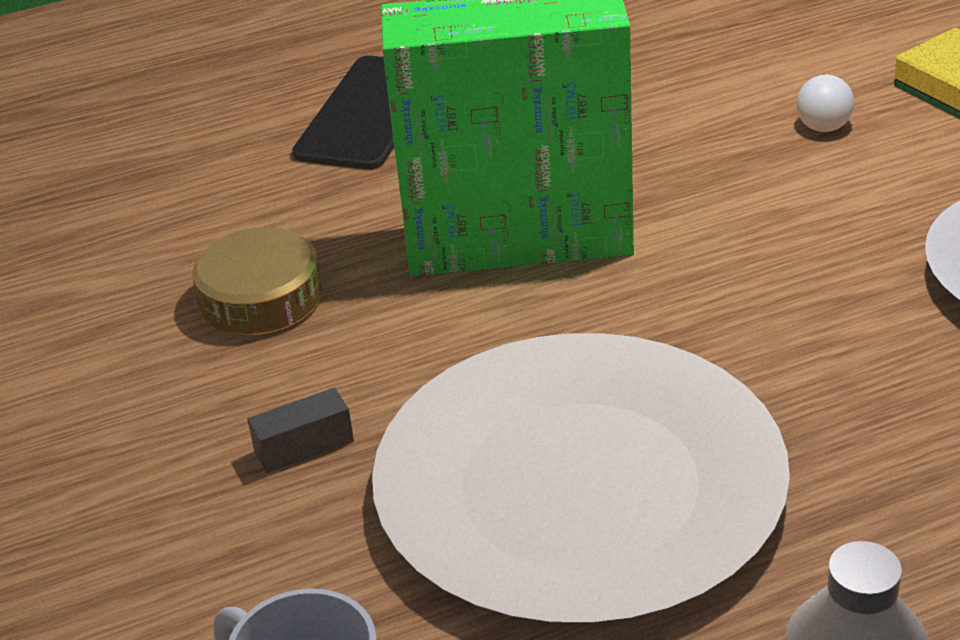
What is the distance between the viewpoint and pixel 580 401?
1030mm

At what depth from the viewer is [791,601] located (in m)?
0.897

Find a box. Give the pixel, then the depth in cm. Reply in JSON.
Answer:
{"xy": [510, 130], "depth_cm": 108.3}

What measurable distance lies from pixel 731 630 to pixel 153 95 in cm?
72.8

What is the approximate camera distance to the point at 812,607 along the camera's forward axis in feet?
2.383

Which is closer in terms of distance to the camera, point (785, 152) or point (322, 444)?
point (322, 444)

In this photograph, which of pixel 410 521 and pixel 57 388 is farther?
pixel 57 388

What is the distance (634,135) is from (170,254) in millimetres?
364

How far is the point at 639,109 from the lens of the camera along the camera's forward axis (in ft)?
4.277

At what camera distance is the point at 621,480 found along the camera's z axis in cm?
97.3

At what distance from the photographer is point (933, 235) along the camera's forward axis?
3.650 ft

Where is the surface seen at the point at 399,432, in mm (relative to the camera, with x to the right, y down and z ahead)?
(-49, 68, 1000)

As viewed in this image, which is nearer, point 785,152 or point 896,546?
point 896,546

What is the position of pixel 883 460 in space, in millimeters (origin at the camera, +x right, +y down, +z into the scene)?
(238, 83, 977)

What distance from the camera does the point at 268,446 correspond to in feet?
3.261

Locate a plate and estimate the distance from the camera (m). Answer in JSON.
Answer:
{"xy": [580, 477], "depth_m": 0.978}

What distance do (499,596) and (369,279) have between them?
1.072 ft

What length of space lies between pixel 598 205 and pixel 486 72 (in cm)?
13.1

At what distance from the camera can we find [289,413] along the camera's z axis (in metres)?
1.006
